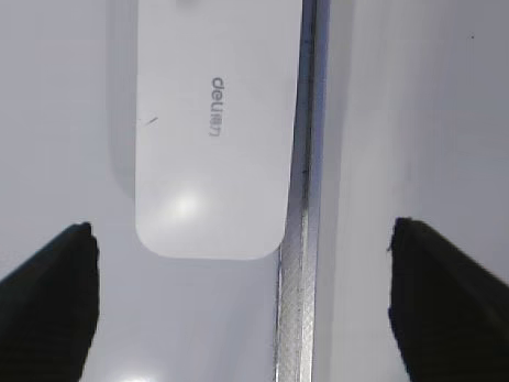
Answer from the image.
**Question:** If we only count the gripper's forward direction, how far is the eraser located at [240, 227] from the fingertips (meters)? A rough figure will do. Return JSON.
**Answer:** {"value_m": 0.08}

